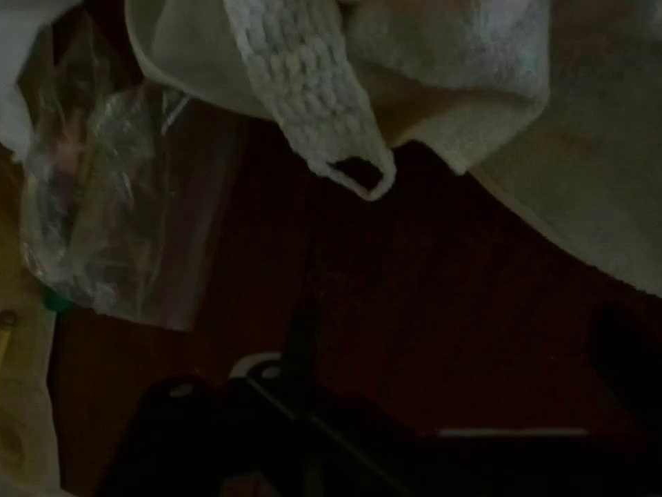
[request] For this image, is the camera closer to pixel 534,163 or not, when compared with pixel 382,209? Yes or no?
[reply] yes
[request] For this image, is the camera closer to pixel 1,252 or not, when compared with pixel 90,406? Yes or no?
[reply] yes
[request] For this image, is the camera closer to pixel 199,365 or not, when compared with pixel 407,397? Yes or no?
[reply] no
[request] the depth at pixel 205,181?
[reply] 29.2 centimeters
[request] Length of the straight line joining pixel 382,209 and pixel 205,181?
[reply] 10.3 centimeters
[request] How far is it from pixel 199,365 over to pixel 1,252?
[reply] 16.4 centimeters
